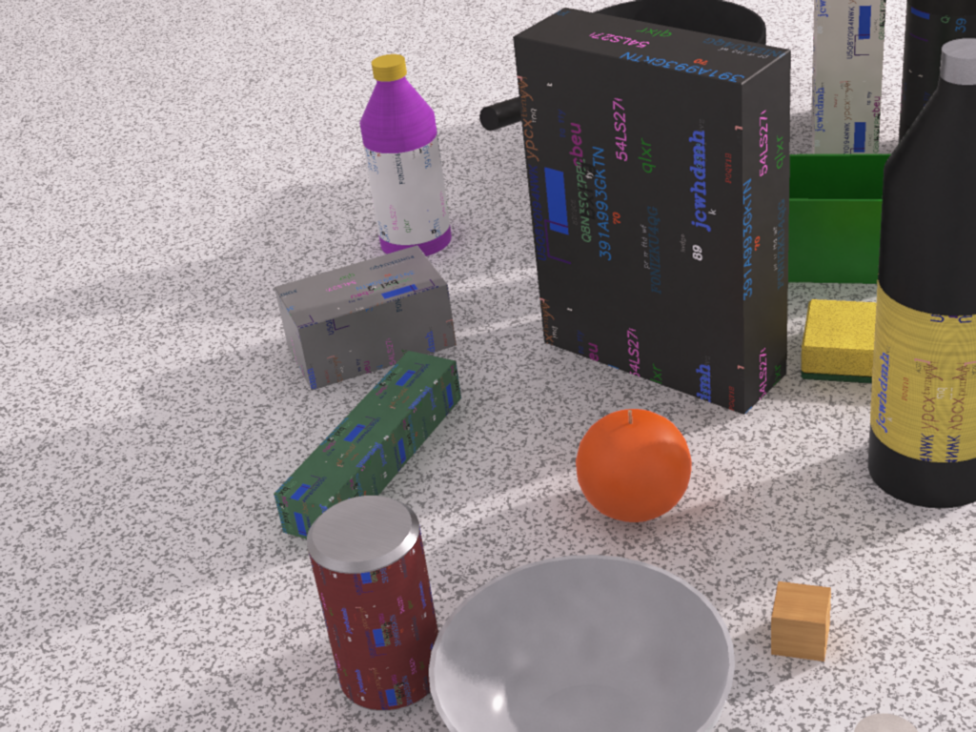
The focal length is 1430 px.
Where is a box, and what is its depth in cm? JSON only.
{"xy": [371, 440], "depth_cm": 103.4}
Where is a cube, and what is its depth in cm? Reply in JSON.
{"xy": [801, 620], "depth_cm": 85.0}
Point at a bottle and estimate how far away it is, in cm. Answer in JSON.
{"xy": [404, 162], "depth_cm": 126.7}
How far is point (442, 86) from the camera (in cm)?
164.5
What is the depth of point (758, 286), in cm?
102.6
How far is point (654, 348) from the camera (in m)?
1.100
